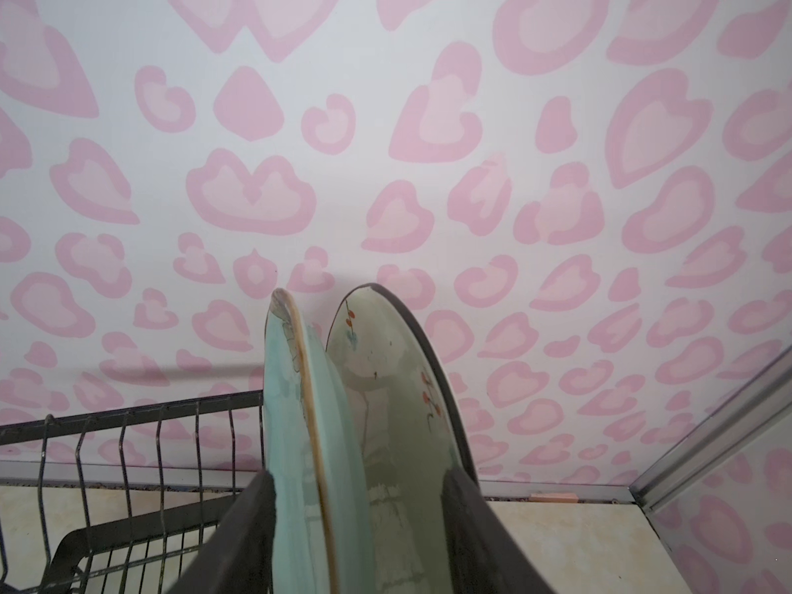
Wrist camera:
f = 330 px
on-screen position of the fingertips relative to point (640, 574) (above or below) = above
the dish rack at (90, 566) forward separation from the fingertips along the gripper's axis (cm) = 13.5
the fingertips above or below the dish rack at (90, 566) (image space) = above
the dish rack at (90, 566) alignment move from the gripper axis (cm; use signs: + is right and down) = -28.0, 30.6
